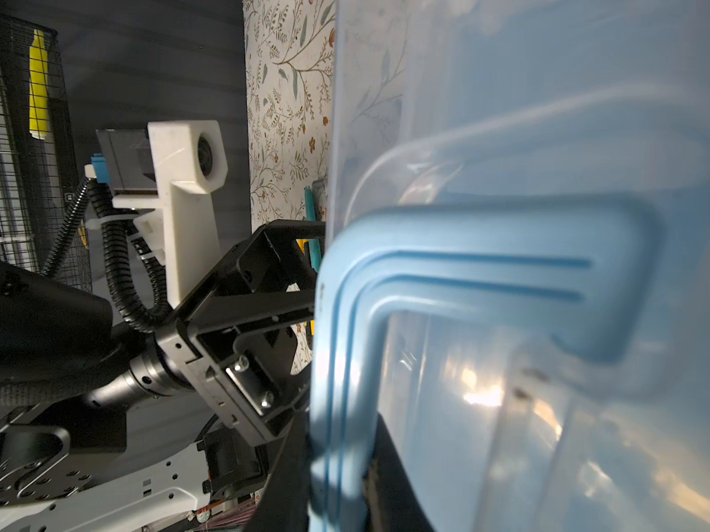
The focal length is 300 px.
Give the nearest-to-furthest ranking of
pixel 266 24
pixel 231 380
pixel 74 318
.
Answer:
pixel 231 380, pixel 74 318, pixel 266 24

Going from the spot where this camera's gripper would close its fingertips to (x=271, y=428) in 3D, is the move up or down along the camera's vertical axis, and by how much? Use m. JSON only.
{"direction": "down", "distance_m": 0.022}

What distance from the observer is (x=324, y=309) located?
67mm

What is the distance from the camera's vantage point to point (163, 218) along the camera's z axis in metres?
0.14

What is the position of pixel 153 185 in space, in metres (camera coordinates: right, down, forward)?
(-0.097, -0.037, 0.138)

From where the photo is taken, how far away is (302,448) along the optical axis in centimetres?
6.9

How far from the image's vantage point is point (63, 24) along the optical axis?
438 mm

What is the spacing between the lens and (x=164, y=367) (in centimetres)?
16.7

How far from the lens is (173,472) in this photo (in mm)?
364

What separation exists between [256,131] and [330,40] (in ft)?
0.91

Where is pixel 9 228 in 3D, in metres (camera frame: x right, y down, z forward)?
(-0.533, -0.055, 0.431)

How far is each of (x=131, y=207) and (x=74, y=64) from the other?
54.5cm

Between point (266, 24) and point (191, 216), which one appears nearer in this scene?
point (191, 216)

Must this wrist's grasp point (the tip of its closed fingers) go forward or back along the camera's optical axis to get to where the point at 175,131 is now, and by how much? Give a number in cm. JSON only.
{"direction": "forward", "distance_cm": 3.6}

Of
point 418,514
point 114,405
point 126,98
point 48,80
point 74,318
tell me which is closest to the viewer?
point 418,514

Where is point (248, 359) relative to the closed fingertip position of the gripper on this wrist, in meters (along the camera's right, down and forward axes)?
(-0.042, -0.009, 0.037)

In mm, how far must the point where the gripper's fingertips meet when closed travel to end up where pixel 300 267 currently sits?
130

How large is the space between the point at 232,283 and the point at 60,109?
418 millimetres

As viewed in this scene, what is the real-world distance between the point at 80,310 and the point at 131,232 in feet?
0.15

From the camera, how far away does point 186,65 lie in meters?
0.54

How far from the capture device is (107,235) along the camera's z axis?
0.15m

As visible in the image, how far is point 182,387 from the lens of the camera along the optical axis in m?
0.17

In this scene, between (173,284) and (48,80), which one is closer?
(173,284)

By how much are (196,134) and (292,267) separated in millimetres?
100

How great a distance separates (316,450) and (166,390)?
15.3 centimetres

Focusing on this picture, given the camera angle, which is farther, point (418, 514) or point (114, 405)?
point (114, 405)

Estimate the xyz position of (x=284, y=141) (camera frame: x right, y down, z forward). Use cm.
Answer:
(-10.6, -17.3, 43.3)
